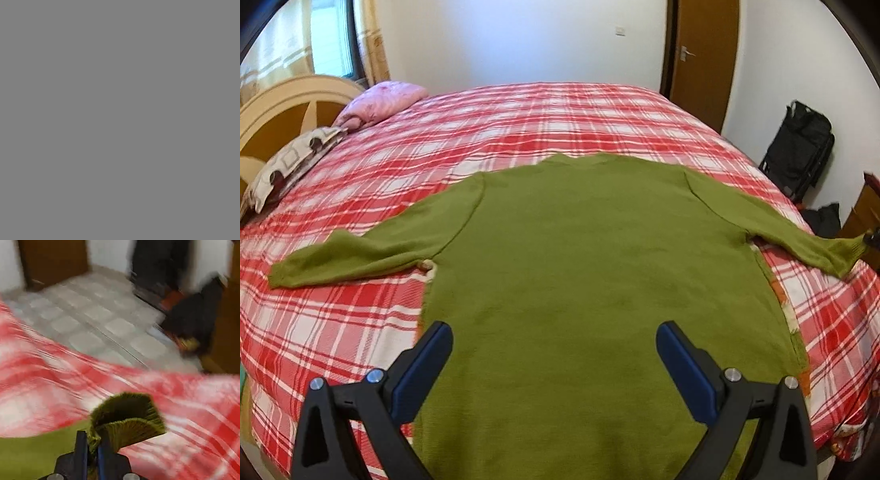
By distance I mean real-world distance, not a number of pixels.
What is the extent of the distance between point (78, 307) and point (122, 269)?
30.74 inches

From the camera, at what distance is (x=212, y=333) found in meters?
1.112

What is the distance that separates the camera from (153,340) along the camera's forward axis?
1.470 meters

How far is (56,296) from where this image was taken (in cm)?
208.1

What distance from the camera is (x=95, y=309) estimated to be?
1.819m

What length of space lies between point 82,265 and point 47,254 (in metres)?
0.536

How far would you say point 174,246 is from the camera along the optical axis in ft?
4.495

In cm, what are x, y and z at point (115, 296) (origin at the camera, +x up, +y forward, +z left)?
(61.5, 202.2, 3.0)

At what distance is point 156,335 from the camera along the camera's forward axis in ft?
4.966

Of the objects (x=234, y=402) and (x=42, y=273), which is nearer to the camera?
(x=234, y=402)

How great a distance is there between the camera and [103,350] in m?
1.399

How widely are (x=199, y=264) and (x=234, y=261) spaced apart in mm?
837

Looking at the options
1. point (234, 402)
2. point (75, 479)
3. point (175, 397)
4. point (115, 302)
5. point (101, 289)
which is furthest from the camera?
point (101, 289)

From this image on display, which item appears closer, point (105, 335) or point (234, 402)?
point (234, 402)

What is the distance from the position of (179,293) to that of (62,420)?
5.415 feet

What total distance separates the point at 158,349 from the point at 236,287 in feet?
2.357

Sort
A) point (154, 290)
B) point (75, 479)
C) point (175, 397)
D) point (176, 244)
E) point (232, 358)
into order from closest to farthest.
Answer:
point (75, 479)
point (175, 397)
point (232, 358)
point (176, 244)
point (154, 290)

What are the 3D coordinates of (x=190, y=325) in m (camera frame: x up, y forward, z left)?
(0.213, 1.232, -0.425)

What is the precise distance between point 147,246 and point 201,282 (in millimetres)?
507

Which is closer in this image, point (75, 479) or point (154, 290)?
point (75, 479)

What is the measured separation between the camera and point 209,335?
1.136 metres

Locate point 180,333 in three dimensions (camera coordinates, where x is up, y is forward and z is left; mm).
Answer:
(166, 1274, -375)

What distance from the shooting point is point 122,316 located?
5.640ft
